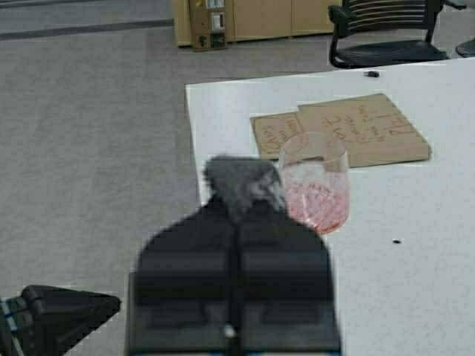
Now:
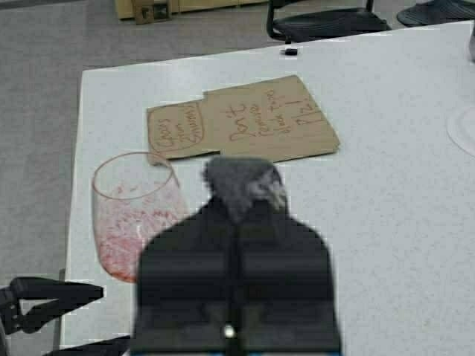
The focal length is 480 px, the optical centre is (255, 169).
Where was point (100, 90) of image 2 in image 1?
[204, 100]
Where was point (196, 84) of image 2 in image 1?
[289, 98]
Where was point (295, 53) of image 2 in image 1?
[377, 75]
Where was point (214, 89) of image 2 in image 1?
[308, 103]
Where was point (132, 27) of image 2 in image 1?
[190, 54]
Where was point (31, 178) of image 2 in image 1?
[100, 188]
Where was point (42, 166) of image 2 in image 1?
[109, 178]
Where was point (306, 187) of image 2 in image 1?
[406, 187]
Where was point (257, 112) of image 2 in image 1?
[351, 123]
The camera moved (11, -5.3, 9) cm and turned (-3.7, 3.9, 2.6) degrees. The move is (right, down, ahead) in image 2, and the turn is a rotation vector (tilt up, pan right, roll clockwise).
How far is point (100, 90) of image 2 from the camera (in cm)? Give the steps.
Same point in image 1: (204, 100)
Lens distortion: small
Without the rotation = (204, 100) rotated by (3.7, -3.9, -2.6) degrees = (166, 70)
Disparity in x = 166 − 100 = 66 px
Pixels from centre = 166 − 255 = -89 px
Depth = (focal length × move right − pixels from centre × move ahead) / disparity = (480 × 11 − (-89) × 9) / 66 = (5280 − (-801)) / 66 = 6081 / 66 = 92.1 cm
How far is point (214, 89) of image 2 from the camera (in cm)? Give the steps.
Same point in image 1: (308, 103)
Lens distortion: small
Without the rotation = (308, 103) rotated by (3.7, -3.9, -2.6) degrees = (272, 70)
Disparity in x = 272 − 214 = 58 px
Pixels from centre = 272 − 255 = 17 px
Depth = (focal length × move right − pixels from centre × move ahead) / disparity = (480 × 11 − 17 × 9) / 58 = (5280 − 153) / 58 = 5127 / 58 = 88.4 cm
